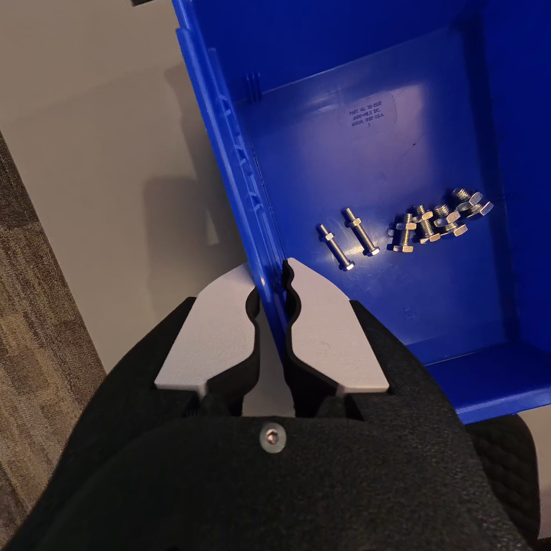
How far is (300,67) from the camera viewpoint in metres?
0.160

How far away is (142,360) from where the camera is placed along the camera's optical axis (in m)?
0.069

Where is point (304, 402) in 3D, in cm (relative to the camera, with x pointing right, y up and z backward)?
(0.9, -4.1, -7.5)

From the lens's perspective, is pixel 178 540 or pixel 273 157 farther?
pixel 273 157

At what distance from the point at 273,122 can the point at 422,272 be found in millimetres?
173

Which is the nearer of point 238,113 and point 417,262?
point 238,113

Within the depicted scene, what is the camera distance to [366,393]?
63 mm

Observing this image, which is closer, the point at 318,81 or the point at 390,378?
the point at 390,378

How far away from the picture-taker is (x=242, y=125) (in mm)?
179

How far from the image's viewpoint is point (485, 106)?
0.563 feet

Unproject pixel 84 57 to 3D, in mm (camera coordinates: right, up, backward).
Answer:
(-145, 166, -176)

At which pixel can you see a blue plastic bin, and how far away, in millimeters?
[343,167], 184 millimeters

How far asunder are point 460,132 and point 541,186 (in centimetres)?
6.6

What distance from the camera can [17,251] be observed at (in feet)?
3.080

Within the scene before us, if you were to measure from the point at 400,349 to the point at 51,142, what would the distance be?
0.280 metres

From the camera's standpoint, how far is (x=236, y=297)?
0.095 meters

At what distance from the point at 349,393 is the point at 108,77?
0.263m

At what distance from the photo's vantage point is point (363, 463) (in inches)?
1.80
